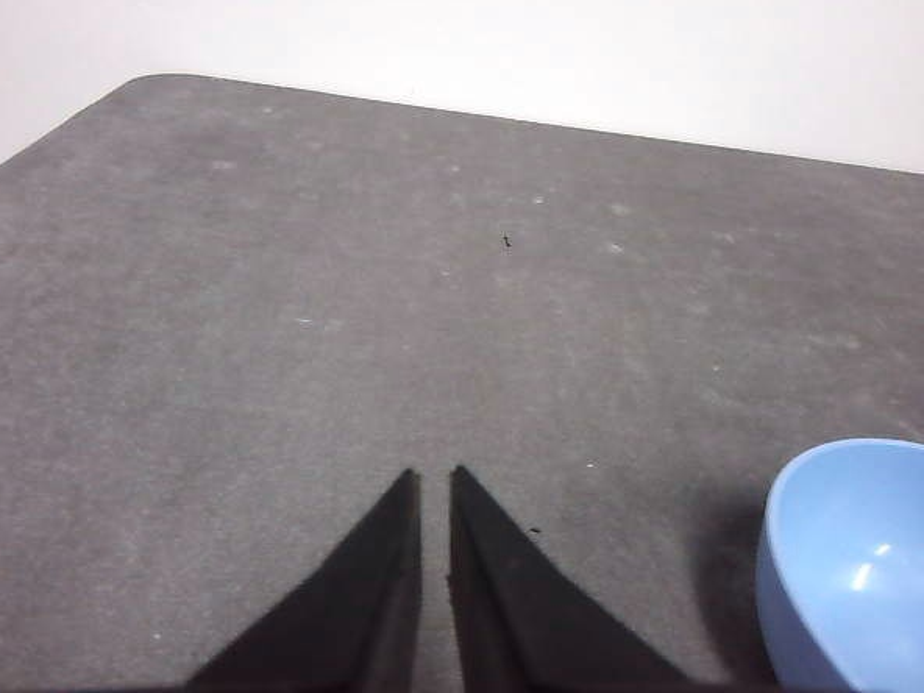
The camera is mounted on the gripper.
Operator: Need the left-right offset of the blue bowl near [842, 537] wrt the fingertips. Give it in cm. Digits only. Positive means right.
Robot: 15
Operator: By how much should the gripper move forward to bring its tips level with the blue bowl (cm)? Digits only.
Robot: 11
